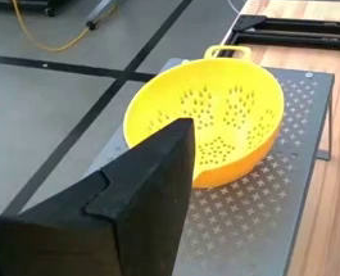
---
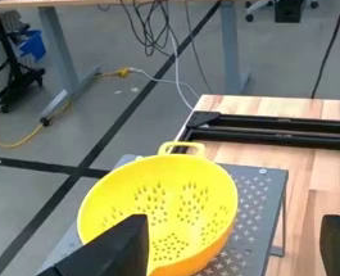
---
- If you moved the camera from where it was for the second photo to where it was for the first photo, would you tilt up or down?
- Down.
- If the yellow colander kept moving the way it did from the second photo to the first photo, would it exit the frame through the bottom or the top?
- The top.
